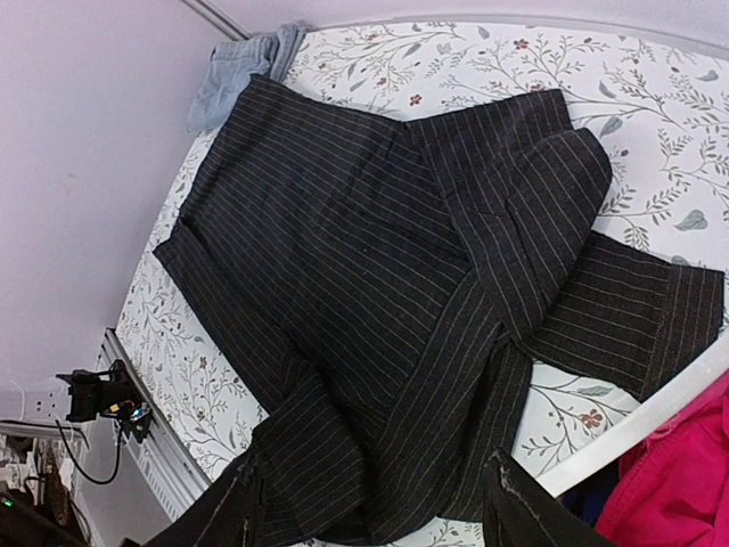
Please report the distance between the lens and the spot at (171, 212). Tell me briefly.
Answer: Around 69.7 cm.
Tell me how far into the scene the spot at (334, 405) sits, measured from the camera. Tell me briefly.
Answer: I'd say 35.7 cm.
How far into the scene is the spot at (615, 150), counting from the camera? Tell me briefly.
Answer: Looks like 29.2 cm.
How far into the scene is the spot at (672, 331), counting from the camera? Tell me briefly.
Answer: The depth is 23.1 cm.
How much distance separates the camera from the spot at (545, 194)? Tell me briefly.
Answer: Its depth is about 28.1 cm.
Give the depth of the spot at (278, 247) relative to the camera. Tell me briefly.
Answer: 47.5 cm or so.
